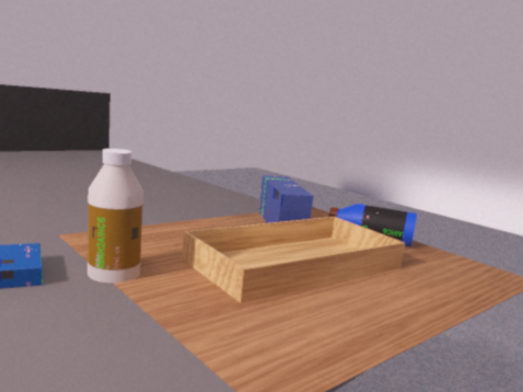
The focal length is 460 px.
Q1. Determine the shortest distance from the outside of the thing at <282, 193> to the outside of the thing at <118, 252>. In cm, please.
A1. 25.0

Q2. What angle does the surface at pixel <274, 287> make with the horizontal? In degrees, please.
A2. 90

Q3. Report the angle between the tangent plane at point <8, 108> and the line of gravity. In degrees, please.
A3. 0

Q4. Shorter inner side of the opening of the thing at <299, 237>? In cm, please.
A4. 13.2

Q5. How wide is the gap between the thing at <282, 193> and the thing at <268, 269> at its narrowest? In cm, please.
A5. 1.0

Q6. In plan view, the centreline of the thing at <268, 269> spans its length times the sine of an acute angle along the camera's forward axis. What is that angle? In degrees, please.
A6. 36

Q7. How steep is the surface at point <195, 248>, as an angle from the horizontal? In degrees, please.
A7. 89

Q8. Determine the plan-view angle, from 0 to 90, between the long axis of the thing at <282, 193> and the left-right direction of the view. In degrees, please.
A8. 79

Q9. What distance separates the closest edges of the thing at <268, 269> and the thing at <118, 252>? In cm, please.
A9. 6.4

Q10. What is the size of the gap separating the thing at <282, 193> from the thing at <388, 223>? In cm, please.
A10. 4.5

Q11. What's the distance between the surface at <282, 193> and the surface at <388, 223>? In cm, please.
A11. 17.9

